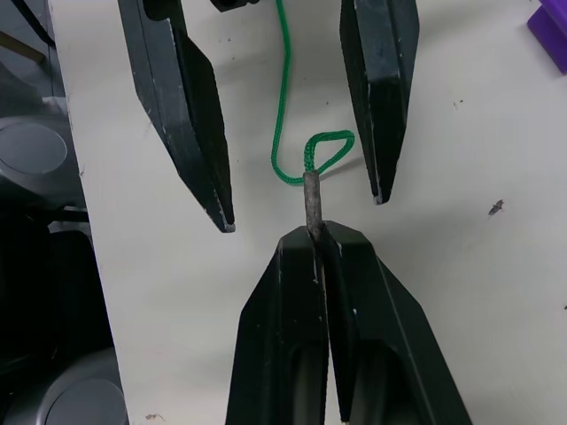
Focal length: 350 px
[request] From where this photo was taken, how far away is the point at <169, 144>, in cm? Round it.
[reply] 8
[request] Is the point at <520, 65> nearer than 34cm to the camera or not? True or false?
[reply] True
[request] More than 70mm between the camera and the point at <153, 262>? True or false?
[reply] True
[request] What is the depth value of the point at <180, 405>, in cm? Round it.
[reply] 13
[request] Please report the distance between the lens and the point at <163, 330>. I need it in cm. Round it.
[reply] 14
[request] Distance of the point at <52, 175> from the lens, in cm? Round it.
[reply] 32
